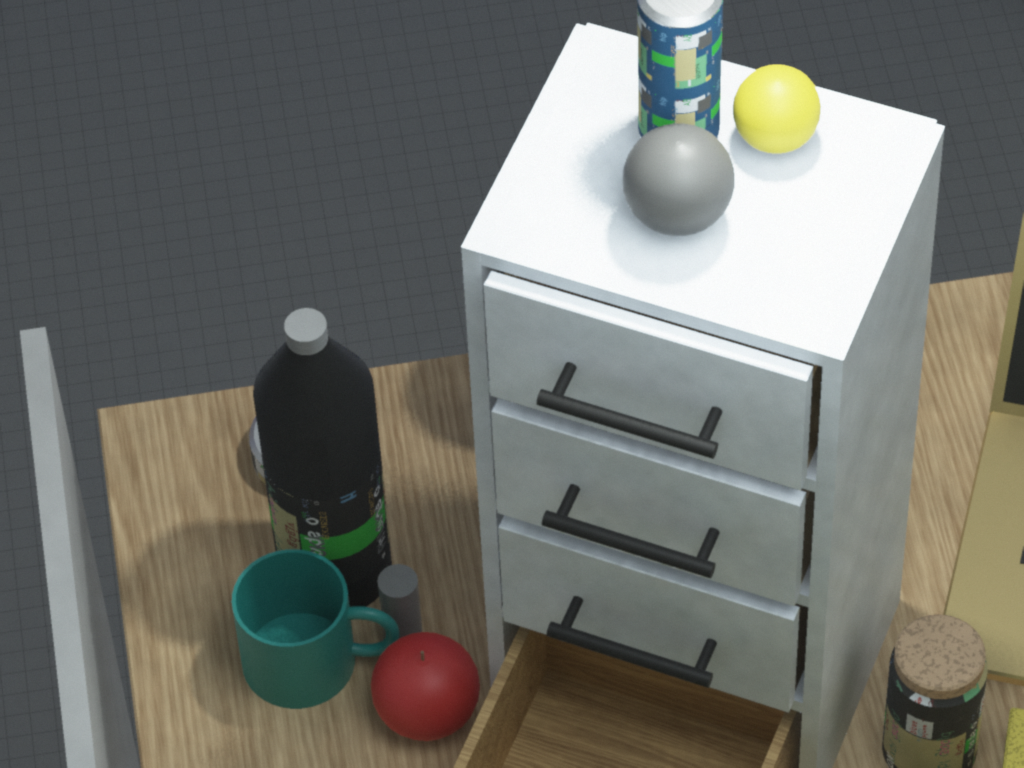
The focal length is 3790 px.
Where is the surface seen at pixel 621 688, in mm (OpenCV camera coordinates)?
(82, 228, 2833)

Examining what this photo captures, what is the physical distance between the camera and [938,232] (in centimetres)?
418.1

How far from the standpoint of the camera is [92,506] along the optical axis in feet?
13.115

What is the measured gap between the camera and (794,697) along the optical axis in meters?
2.672

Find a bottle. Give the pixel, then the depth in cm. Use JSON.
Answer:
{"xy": [324, 454], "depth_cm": 273.7}

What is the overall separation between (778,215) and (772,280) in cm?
5.3

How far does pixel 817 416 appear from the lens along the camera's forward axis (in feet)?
8.000

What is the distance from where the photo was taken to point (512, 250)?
240.0 centimetres

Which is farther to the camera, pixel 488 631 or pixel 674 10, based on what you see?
pixel 488 631

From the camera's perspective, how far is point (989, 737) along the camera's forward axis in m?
2.826

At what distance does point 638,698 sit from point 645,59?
0.636 metres

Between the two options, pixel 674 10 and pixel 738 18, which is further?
pixel 738 18

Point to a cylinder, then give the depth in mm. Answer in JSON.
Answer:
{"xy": [400, 598], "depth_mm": 2822}

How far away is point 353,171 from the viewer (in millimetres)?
4258

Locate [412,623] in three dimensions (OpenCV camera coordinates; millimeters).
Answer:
(-75, 180, 2855)

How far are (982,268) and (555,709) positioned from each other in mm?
1449

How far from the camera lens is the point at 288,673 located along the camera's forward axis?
2.819 metres

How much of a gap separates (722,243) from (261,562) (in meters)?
0.588

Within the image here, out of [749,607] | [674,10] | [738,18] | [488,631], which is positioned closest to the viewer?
[674,10]
